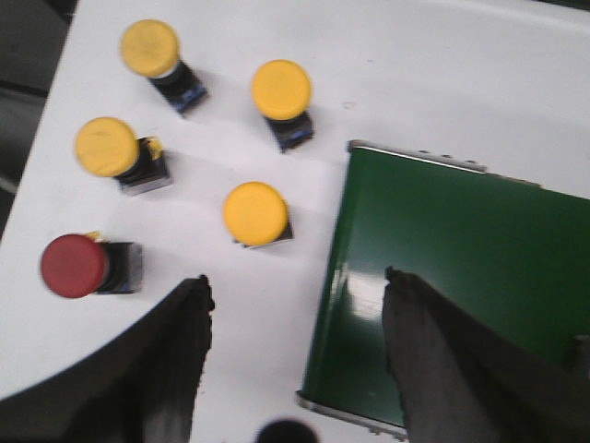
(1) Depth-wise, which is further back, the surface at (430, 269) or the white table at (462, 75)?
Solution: the white table at (462, 75)
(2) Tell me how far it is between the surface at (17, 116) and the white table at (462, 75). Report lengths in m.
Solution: It's about 1.125 meters.
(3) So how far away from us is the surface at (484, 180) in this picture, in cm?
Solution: The surface at (484, 180) sits about 26.8 centimeters away.
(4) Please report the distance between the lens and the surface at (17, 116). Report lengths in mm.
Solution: Depth: 1122 millimeters.
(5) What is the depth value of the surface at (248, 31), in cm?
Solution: I'd estimate 36.5 centimeters.
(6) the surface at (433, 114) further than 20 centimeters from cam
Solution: Yep
